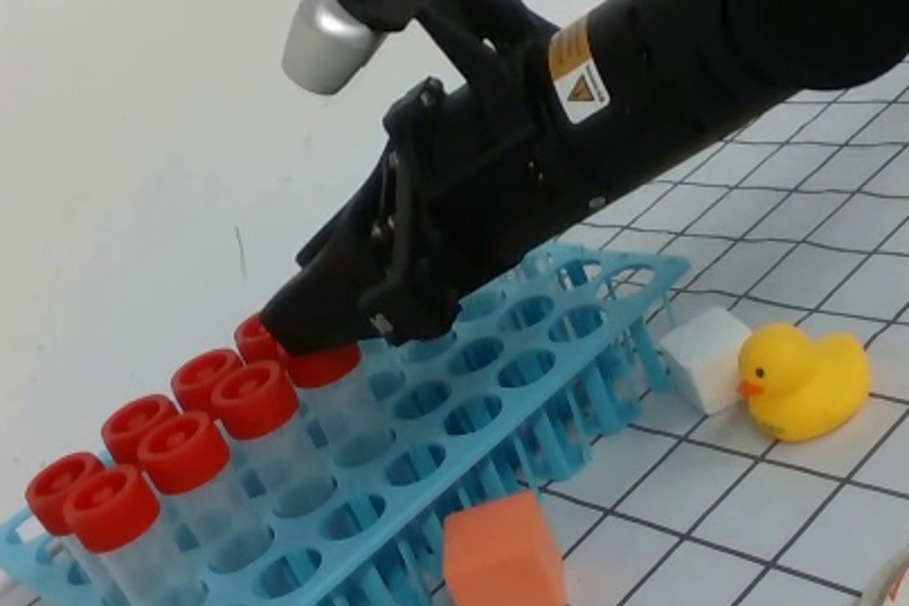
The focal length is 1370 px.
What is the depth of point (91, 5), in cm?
64.1
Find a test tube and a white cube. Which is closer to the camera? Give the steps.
Test tube: at (115, 517), depth ≈ 46.1 cm
White cube: at (700, 348), depth ≈ 55.9 cm
Comparison: 46.1 < 55.9
Answer: test tube
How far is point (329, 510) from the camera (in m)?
0.52
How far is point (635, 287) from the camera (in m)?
0.61
